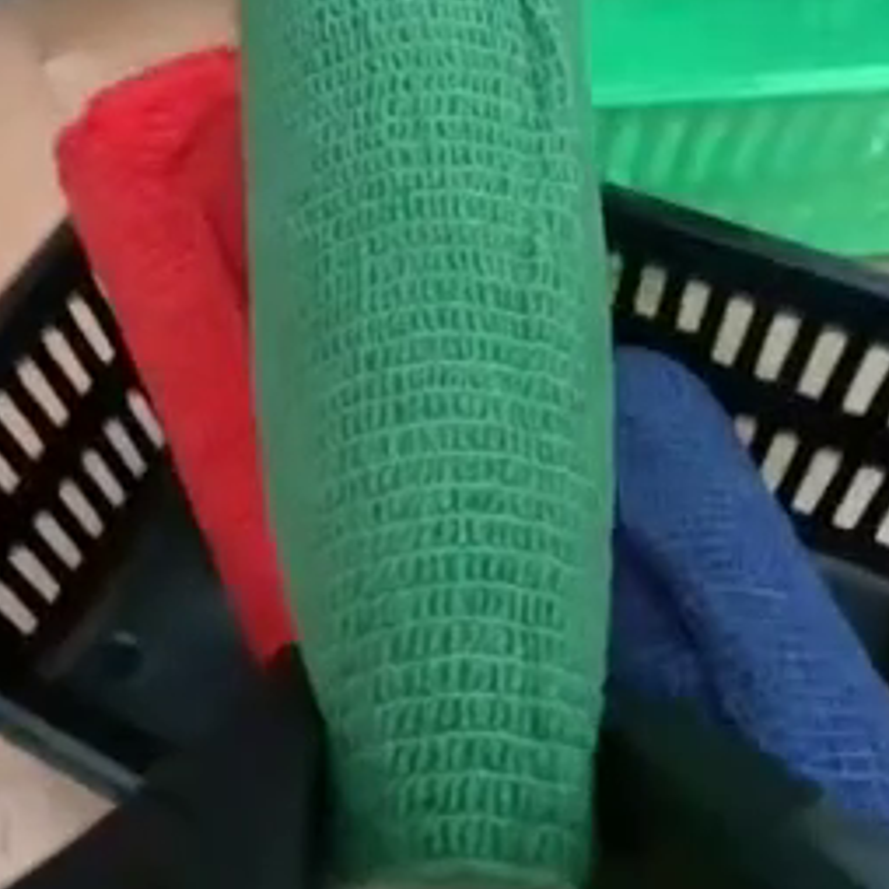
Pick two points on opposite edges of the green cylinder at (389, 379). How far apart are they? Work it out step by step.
True size ≈ 3.0 cm
Opposite edges: (258, 385), (611, 370)
Size in pixels = √((611 − 258)² + (385 − 370)²) = 353 px
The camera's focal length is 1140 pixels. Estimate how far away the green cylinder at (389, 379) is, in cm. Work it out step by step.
Depth = focal length × true size ÷ size in pixels = 1140 × 3.0 ÷ 353 = 9.7 cm
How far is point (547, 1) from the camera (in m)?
0.100
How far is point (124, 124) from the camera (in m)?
0.158
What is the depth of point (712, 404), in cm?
16.7
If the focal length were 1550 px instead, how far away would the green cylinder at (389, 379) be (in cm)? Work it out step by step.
Depth = focal length × true size ÷ size in pixels = 1550 × 3.0 ÷ 353 = 13.2 cm
